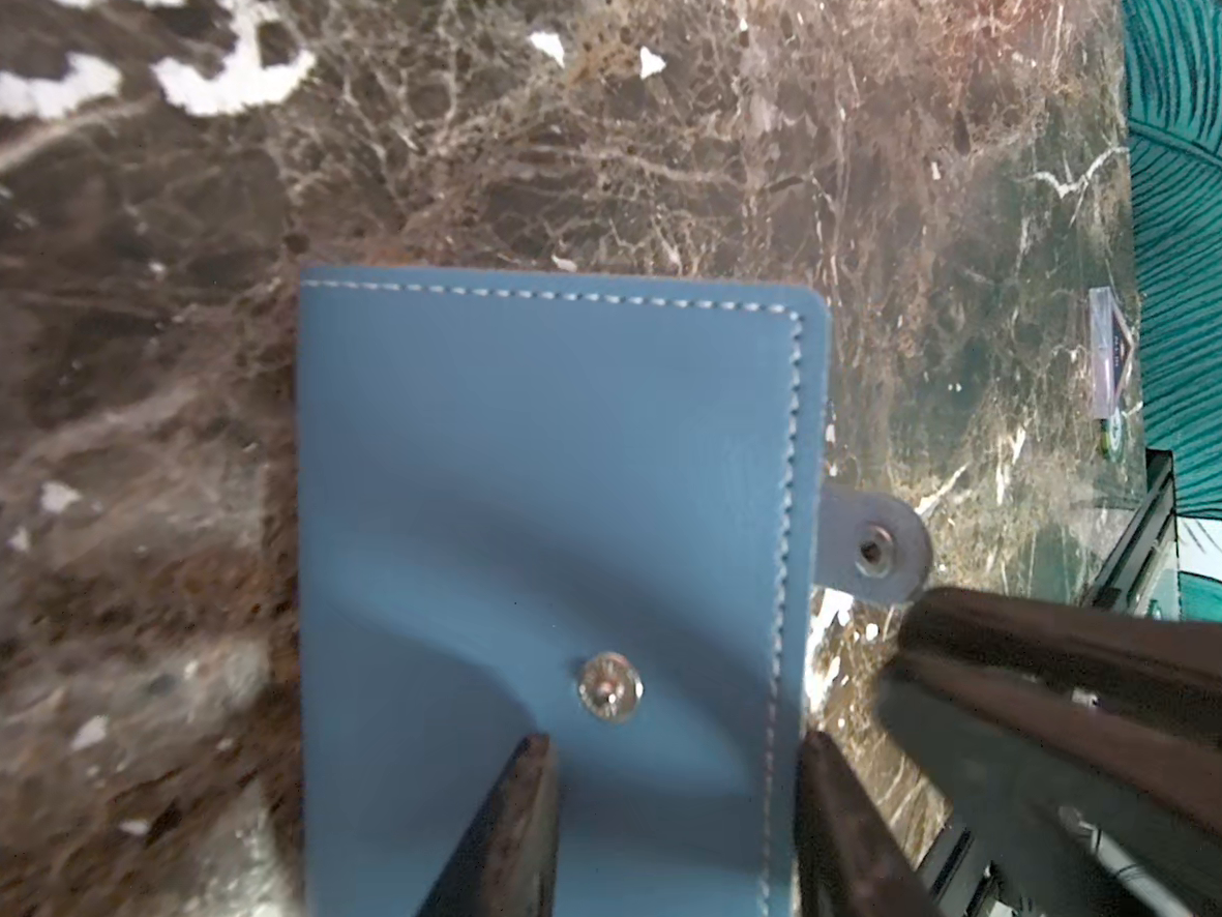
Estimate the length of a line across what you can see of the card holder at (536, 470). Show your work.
Real size ≈ 6.7 cm
Edge pixels: (301, 640), (806, 640)
Size in the image = 806 - 301 = 505 px
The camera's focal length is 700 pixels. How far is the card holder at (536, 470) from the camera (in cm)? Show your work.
Distance from the camera = focal length * real size / size in the image = 700 * 6.7 / 505 = 9.3 cm
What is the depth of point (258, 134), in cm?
9.7
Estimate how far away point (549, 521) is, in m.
0.087
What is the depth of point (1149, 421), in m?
0.556
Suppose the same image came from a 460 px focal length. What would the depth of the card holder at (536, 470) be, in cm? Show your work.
Distance from the camera = focal length * real size / size in the image = 460 * 6.7 / 505 = 6.1 cm
